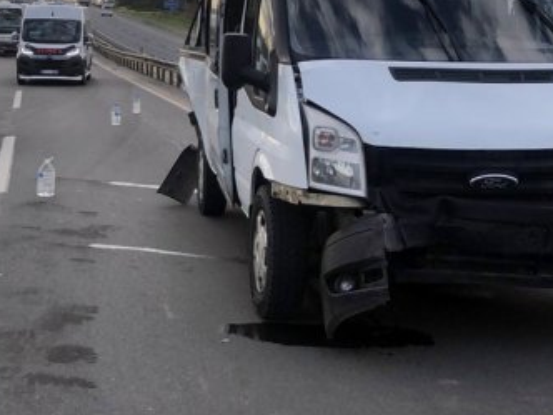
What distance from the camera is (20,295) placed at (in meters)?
6.84

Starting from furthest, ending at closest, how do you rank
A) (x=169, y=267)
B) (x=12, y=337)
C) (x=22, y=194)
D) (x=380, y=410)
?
1. (x=22, y=194)
2. (x=169, y=267)
3. (x=12, y=337)
4. (x=380, y=410)

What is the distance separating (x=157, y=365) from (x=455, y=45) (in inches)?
103

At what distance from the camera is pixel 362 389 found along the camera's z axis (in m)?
5.31

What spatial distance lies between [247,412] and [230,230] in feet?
15.5

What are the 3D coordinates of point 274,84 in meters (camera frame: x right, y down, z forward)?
(-0.02, -0.70, 6.35)

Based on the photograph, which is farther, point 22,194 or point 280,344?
point 22,194

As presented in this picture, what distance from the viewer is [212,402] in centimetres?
501

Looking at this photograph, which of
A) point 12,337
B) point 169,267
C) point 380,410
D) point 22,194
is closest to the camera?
point 380,410

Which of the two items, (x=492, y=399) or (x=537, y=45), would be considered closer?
(x=492, y=399)

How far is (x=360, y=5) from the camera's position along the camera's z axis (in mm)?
6686

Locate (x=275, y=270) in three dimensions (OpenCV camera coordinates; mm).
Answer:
(-6, 350, 6145)

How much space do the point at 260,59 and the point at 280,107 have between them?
883 mm

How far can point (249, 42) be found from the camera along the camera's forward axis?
674 cm

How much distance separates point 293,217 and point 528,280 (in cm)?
130

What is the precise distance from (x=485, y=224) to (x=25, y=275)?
331 centimetres

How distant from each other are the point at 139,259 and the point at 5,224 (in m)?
1.81

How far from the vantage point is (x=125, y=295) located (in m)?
6.97

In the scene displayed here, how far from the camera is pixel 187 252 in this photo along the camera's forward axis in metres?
8.47

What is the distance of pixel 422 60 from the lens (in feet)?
21.0

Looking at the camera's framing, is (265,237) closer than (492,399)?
No

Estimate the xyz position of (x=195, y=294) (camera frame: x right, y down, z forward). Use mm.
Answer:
(-520, 557, 7103)

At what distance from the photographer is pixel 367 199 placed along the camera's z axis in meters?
5.56
